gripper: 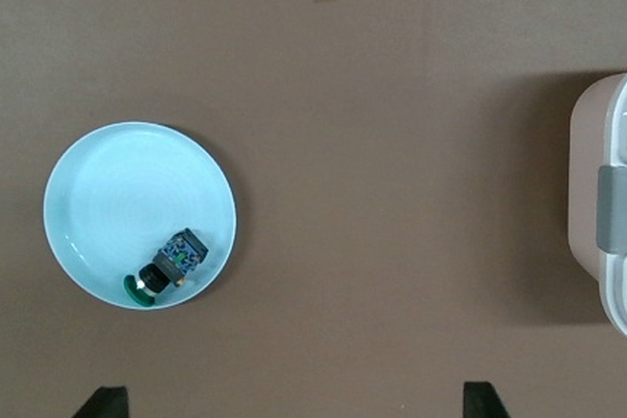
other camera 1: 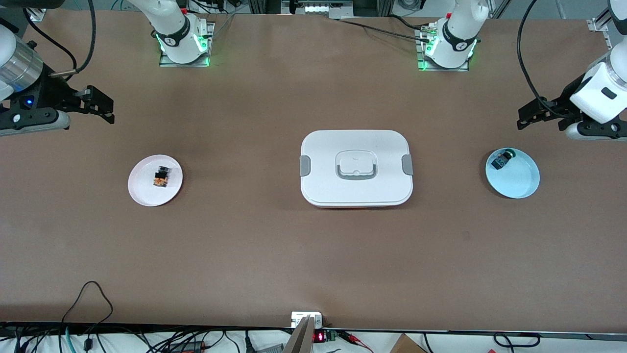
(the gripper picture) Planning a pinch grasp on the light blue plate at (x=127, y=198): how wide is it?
0.187 metres
